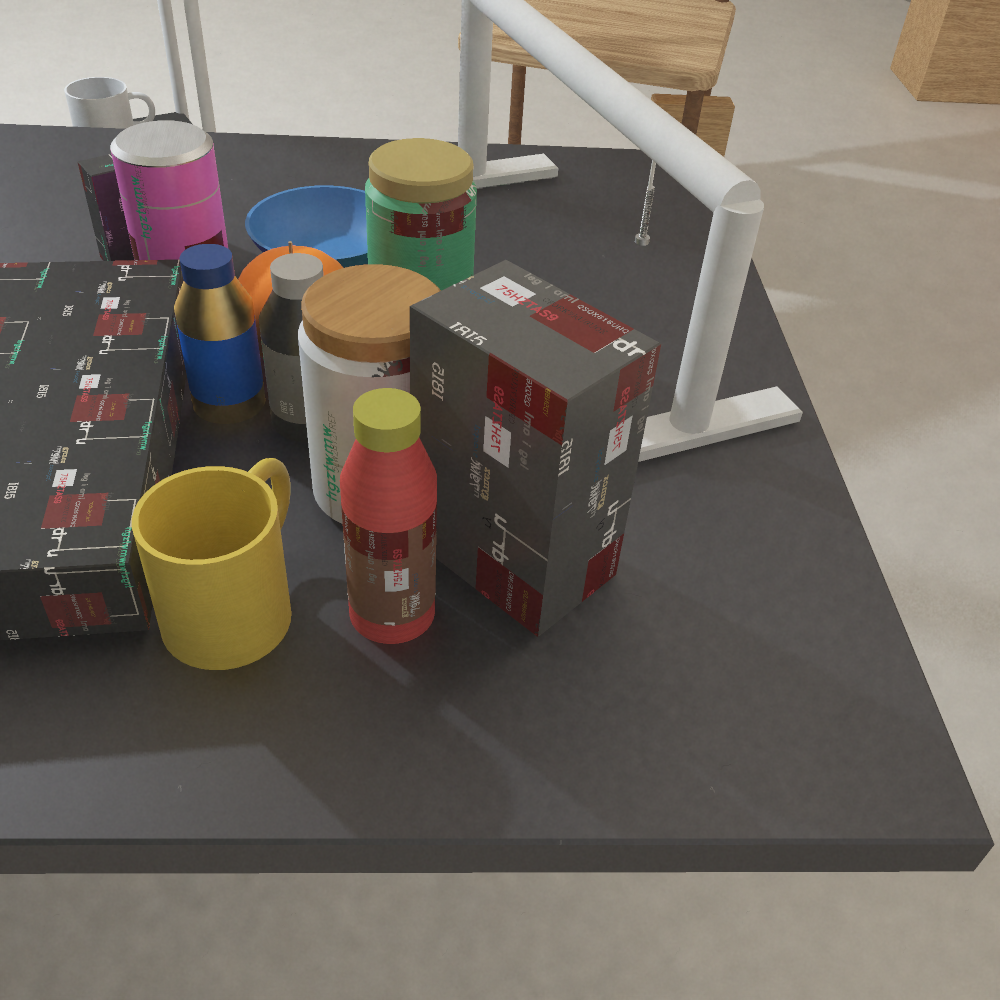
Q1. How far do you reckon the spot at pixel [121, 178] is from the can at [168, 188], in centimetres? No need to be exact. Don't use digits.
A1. three centimetres

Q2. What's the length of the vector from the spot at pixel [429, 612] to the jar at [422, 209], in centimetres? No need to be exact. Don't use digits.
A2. twenty-eight centimetres

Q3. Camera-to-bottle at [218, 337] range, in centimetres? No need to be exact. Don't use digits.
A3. sixty-one centimetres

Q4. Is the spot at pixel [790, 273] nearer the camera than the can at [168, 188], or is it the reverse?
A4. the can at [168, 188]

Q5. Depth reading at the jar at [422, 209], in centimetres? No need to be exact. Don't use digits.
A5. sixty-five centimetres

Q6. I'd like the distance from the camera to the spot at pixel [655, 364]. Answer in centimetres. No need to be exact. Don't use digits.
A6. forty-seven centimetres

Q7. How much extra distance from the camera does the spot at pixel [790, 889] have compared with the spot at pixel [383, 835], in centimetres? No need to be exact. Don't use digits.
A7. sixty-six centimetres

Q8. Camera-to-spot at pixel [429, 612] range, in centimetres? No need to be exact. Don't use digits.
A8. fifty-three centimetres

